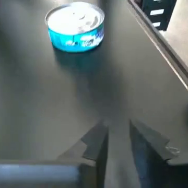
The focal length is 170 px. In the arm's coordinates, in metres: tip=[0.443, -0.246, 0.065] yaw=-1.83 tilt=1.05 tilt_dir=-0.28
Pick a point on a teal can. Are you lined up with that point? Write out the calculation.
Teal can: at (74, 26)
Spot straight below the gripper: (112, 158)
Gap right in the picture ≈ -0.050 m
Gap up in the picture ≈ 0.168 m
Picture right, in the arm's axes = (cos(yaw), sin(yaw)) = (cos(-1.83), sin(-1.83)) = (-0.256, -0.967)
Picture up, in the arm's axes = (-sin(yaw), cos(yaw)) = (0.967, -0.256)
Move = gap right × picture right + gap up × picture up = -0.050 × (-0.256, -0.967) + 0.168 × (0.967, -0.256) = (0.175, 0.005) m
Goal = tip + move = (0.443, -0.246) + (0.175, 0.005) = (0.618, -0.241) m
Length of the move = √(0.175² + 0.005²) = 0.175 m
Lined up (within 0.02 m)? 0.175 ≥ 0.02, so no
